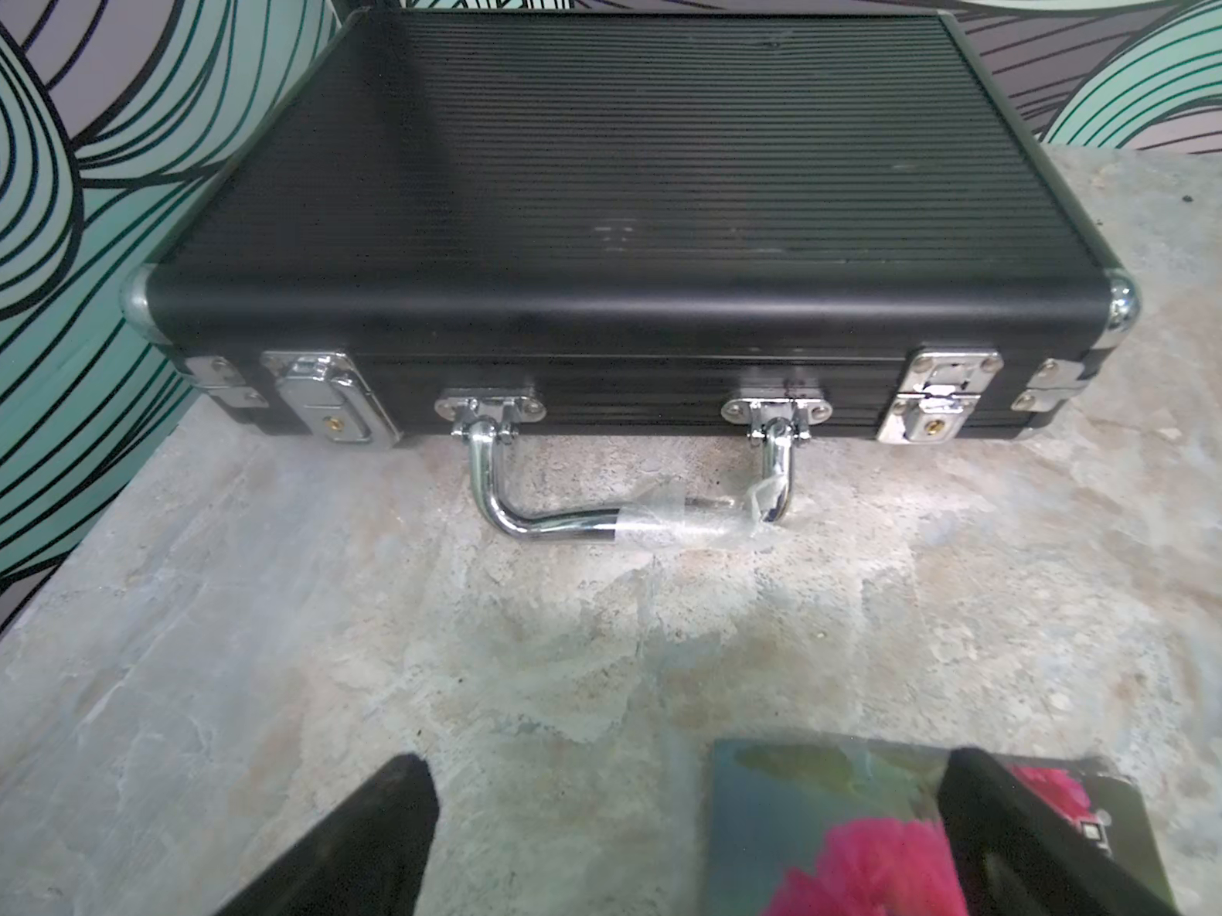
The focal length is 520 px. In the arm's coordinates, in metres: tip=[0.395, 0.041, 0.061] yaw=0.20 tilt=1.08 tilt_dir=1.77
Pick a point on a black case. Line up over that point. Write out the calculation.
Black case: pixel (642, 217)
Where the gripper would land: (689, 796)
Gap right in the image ≈ -0.013 m
Gap up in the image ≈ 0.143 m
Image right, in the arm's axes = (cos(yaw), sin(yaw)) = (cos(0.20), sin(0.20)) = (0.980, 0.199)
Image up, in the arm's axes = (-sin(yaw), cos(yaw)) = (-0.199, 0.980)
Move = gap right × image right + gap up × image up = -0.013 × (0.980, 0.199) + 0.143 × (-0.199, 0.980) = (-0.041, 0.138) m
Target = tip + move = (0.395, 0.041) + (-0.041, 0.138) = (0.354, 0.179) m
Length of the move = √((-0.041)² + 0.138²) = 0.144 m
Lined up already (within 0.02 m)? 0.144 ≥ 0.02, so no
